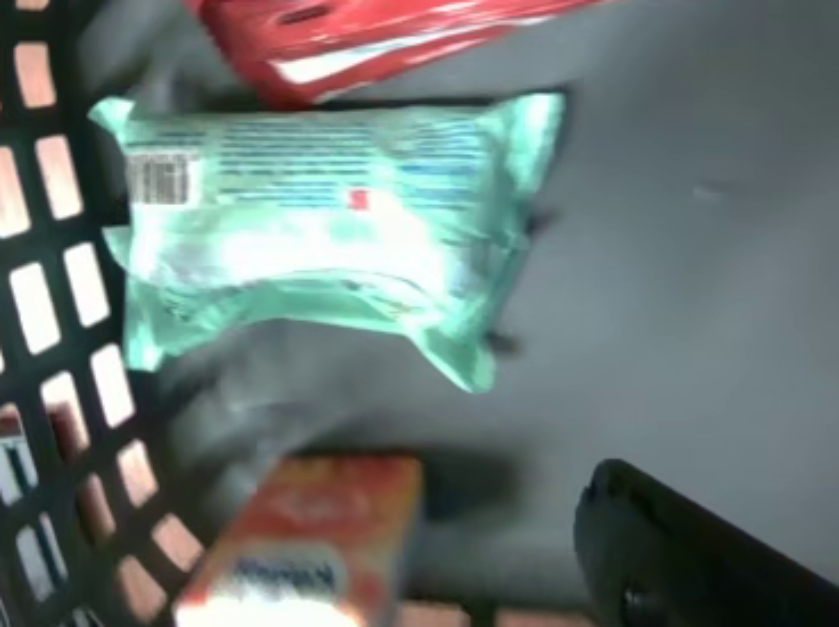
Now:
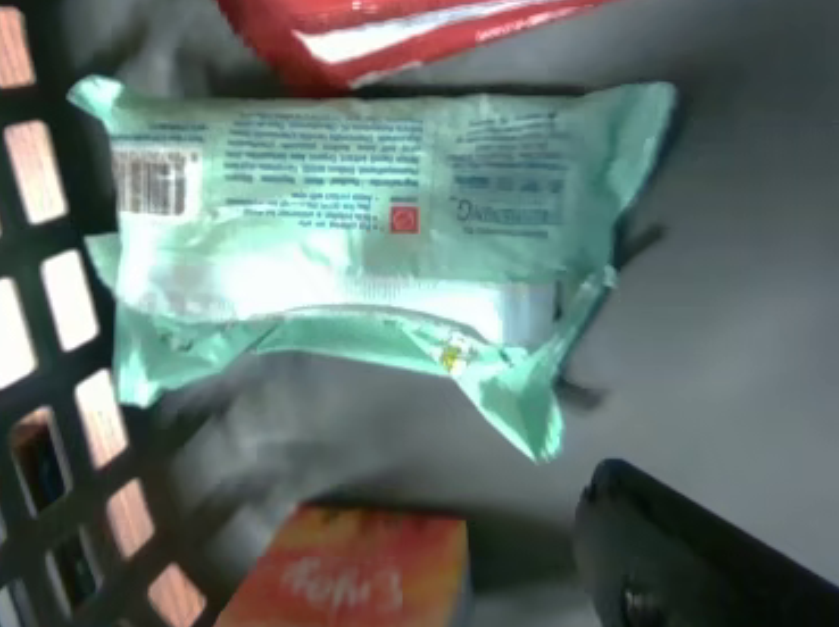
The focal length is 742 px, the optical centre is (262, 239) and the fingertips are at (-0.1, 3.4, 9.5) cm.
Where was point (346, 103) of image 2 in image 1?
[312, 114]
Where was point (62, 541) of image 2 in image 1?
[81, 488]
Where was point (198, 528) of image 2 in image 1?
[194, 484]
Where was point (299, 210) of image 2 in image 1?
[278, 195]
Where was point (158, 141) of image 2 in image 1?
[165, 146]
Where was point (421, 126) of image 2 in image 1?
[370, 129]
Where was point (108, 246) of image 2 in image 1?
[119, 235]
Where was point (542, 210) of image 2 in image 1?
[463, 189]
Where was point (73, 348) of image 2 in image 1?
[90, 325]
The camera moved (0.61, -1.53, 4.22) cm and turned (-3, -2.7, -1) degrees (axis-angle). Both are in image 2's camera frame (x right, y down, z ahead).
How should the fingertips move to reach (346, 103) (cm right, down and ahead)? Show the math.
In image 1: (312, 114)
Lens distortion: small
Corrected for the turn = (312, 114) rotated by (3, 2.7, 1) degrees = (351, 74)
Shift in y = 74 - 103 = -29 px
Pixels from centre = 74 - 239 = -165 px
Depth = (focal length · move down - pixels from centre · move ahead) / shift = (742 · (-1.53) - (-165) · 4.22) / (-29) = (-1135.26 - (-696.3)) / (-29) = -438.96 / (-29) = 15.1 cm
Right of the camera = (x - centre x) · depth / focal length = (346 - 262) · 15.1 / 742 = 1.7 cm
Down from the camera = (y - centre y) · depth / focal length = (103 - 239) · 15.1 / 742 = -2.8 cm
Offset = (right, down, depth) - fingertips = (1.7, -2.8, 15.1) - (-0.1, 3.4, 9.5) = (1.8, -6.2, 5.6) cm
Between the fingers? no
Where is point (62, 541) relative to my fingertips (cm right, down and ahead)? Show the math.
In image 1: (81, 488)
Lens distortion: small
Corrected for the turn = (81, 488) rotated by (3, 2.7, 1) degrees = (116, 440)
Shift in y = 440 - 541 = -101 px
Pixels from centre = 440 - 239 = 201 px
Depth = (focal length · move down - pixels from centre · move ahead) / shift = (742 · (-1.53) - 201 · 4.22) / (-101) = (-1135.26 - 848.22) / (-101) = -1983.48 / (-101) = 19.6 cm
Right of the camera = (x - centre x) · depth / focal length = (62 - 262) · 19.6 / 742 = -5.3 cm
Down from the camera = (y - centre y) · depth / focal length = (541 - 239) · 19.6 / 742 = 8.0 cm
Offset = (right, down, depth) - fingertips = (-5.3, 8.0, 19.6) - (-0.1, 3.4, 9.5) = (-5.2, 4.6, 10.1) cm
Between the fingers? no
